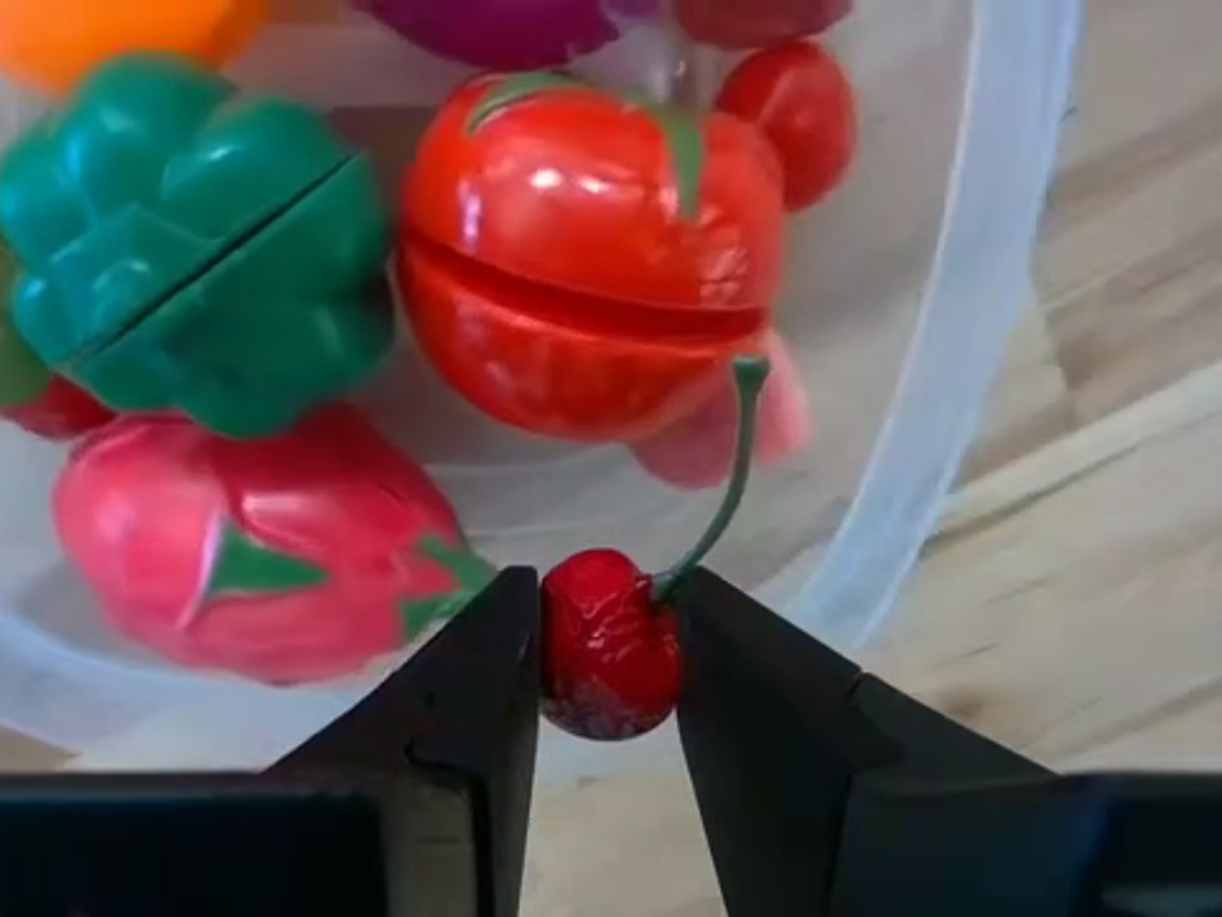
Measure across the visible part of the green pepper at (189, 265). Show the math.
Real size ≈ 4.4 cm
Edge pixels: (134, 410), (255, 96)
Size in pixels = √((255 - 134)² + (410 - 96)²) = 337 px
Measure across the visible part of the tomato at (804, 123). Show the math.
Real size ≈ 2.2 cm
Edge pixels: (756, 54), (841, 175)
Size in pixels = √((841 - 756)² + (175 - 54)²) = 148 px
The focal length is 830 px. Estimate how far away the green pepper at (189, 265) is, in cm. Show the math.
Depth = focal length × real size / size in pixels = 830 × 4.4 / 337 = 10.8 cm
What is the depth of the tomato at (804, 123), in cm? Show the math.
Depth = focal length × real size / size in pixels = 830 × 2.2 / 148 = 12.3 cm
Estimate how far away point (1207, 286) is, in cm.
15.6
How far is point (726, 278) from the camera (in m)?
0.103
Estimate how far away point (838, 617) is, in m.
0.187
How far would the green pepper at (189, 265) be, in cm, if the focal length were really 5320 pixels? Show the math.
Depth = focal length × real size / size in pixels = 5320 × 4.4 / 337 = 69.5 cm
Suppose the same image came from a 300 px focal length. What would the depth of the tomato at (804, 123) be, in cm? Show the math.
Depth = focal length × real size / size in pixels = 300 × 2.2 / 148 = 4.5 cm
